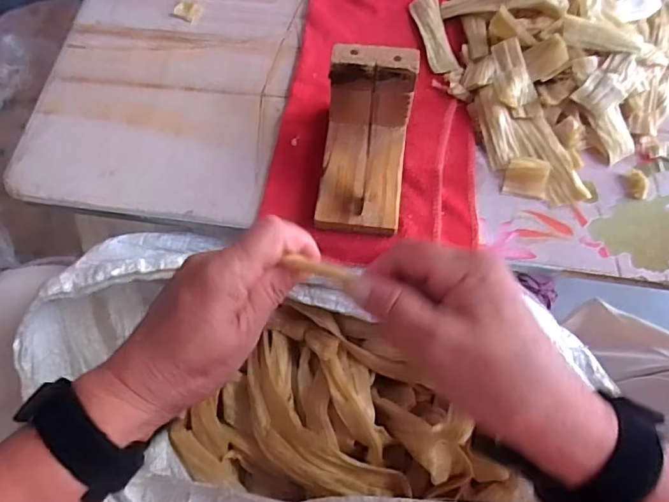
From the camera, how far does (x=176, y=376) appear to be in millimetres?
264

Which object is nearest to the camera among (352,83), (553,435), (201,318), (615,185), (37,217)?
(553,435)

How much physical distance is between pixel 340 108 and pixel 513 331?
22.1 cm

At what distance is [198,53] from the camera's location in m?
0.448

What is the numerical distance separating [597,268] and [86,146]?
1.335 ft

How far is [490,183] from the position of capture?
0.395m

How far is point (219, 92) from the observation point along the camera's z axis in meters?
0.433

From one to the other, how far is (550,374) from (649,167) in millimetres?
267

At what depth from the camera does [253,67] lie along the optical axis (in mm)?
443

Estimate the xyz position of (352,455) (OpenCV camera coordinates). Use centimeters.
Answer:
(1.4, 15.6, 38.9)

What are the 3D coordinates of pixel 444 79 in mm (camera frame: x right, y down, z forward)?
(91, -143, 423)

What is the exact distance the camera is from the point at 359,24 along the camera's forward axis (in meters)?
0.453

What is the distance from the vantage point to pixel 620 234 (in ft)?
1.248

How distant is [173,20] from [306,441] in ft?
1.265

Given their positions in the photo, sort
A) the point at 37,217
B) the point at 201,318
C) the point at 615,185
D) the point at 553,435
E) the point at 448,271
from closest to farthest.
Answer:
the point at 553,435, the point at 448,271, the point at 201,318, the point at 615,185, the point at 37,217

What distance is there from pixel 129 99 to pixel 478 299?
34.4 cm

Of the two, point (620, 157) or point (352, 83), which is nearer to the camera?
point (352, 83)

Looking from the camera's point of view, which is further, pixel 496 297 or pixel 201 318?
pixel 201 318

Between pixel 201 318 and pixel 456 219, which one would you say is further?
pixel 456 219

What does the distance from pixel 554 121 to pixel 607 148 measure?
0.045m

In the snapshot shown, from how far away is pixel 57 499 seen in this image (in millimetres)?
241

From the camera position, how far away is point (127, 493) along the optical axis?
32.7 cm

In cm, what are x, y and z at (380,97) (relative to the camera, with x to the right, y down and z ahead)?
(3.2, -10.9, 36.0)
